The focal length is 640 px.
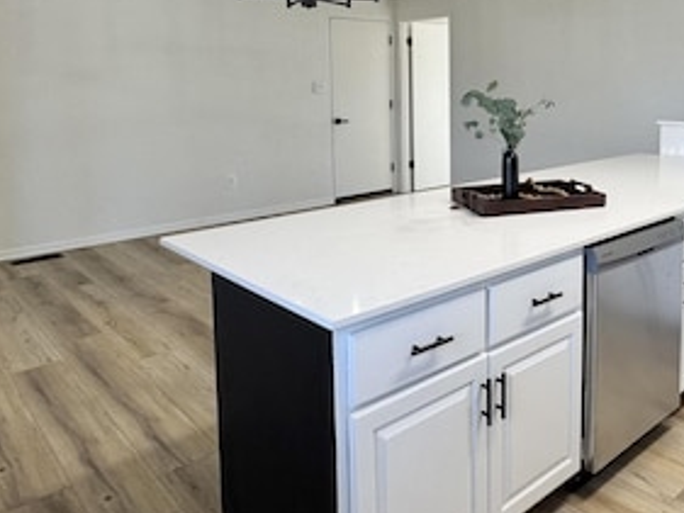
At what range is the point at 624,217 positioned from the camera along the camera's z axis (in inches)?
82.2

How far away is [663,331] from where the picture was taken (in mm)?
2221

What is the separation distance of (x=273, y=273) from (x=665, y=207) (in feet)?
4.77

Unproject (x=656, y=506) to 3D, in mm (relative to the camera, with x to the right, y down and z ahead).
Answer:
(1013, 788, 2054)

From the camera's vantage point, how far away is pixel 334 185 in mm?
6689

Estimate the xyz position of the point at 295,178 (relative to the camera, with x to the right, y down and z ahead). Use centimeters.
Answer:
(-40, -80, 641)

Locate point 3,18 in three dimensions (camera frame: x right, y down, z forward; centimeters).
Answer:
(-233, -173, 481)

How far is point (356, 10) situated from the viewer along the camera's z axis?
636cm

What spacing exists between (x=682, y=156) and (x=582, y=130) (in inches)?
65.8

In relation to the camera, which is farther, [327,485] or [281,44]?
[281,44]

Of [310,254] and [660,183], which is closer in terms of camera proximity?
[310,254]

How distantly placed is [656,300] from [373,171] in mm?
4985

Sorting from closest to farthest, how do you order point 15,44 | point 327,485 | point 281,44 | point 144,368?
point 327,485, point 144,368, point 15,44, point 281,44

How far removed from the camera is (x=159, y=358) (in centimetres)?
343

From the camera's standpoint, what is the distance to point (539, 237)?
1.91m

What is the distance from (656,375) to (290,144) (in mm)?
4608

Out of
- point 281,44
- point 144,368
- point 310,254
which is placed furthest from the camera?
point 281,44

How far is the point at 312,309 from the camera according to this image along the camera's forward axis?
1.46m

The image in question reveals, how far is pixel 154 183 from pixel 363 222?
390 centimetres

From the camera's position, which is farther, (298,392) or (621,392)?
(621,392)

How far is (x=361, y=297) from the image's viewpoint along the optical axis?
1.50 m

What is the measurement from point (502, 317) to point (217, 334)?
32.1 inches

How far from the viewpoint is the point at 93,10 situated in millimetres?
5096
